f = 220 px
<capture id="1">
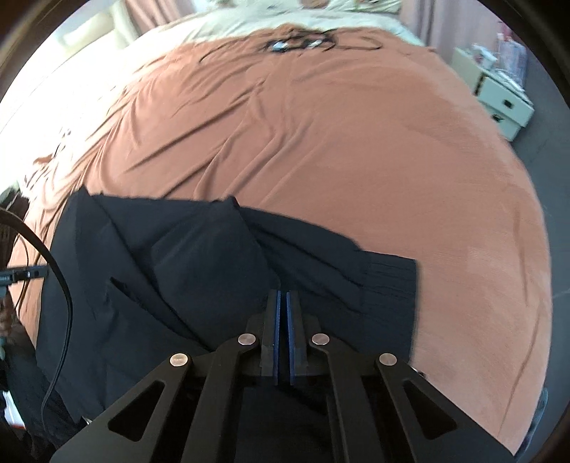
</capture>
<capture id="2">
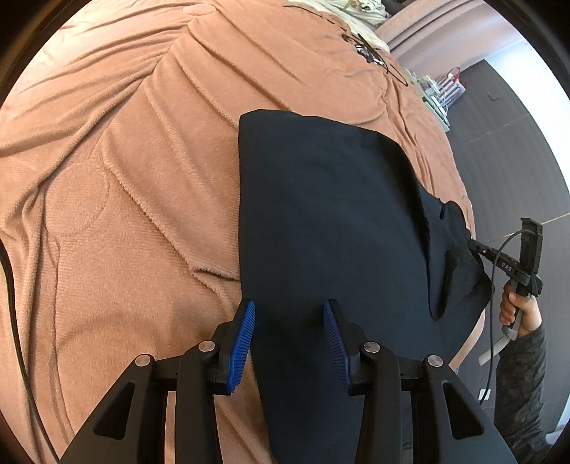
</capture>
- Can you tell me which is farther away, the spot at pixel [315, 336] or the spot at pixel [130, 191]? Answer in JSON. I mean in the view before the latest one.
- {"result": "spot at pixel [130, 191]"}
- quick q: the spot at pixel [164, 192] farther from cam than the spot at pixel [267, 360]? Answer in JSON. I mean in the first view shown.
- {"result": true}
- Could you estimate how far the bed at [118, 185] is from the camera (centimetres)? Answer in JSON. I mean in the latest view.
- {"result_cm": 10.1}
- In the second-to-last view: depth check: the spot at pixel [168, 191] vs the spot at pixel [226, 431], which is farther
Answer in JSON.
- {"result": "spot at pixel [168, 191]"}
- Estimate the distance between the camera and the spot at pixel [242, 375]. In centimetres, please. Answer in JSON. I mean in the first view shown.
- {"result_cm": 6.5}
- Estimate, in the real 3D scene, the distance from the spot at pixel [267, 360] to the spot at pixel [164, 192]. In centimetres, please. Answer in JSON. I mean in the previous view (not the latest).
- {"result_cm": 23.4}
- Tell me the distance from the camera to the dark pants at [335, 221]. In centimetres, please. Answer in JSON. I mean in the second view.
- {"result_cm": 14.9}
